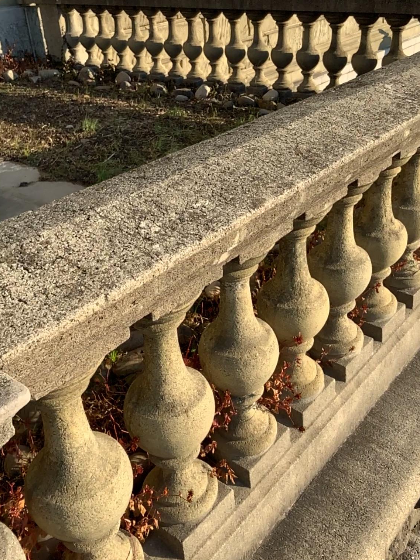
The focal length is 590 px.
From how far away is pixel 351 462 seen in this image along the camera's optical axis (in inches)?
73.2

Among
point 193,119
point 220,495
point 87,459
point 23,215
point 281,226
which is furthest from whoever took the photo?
point 193,119

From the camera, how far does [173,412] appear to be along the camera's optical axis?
127cm

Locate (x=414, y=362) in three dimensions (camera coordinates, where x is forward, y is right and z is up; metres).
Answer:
(2.27, 0.79, -0.32)

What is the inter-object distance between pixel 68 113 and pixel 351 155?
3.63m

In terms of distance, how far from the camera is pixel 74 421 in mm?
1090

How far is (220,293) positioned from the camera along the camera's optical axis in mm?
1408

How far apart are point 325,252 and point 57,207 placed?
3.40ft

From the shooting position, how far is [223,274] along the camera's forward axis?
4.42 ft

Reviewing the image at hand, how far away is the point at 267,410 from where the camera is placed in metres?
1.72

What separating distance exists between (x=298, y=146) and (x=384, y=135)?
10.9 inches

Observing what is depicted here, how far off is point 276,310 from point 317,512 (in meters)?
0.61

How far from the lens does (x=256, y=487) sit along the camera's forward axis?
1.61m

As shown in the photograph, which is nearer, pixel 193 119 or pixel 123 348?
pixel 123 348

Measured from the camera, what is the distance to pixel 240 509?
155cm

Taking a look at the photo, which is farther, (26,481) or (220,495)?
(220,495)

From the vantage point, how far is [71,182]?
3.30 m

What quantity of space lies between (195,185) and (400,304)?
133cm

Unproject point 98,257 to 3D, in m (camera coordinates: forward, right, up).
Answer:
(0.90, -0.17, 0.03)

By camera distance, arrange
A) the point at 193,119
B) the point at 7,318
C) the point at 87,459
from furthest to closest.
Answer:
the point at 193,119 > the point at 87,459 > the point at 7,318

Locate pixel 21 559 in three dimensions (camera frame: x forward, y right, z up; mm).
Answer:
(1069, -329, -487)

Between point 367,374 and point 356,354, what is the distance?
0.11 meters
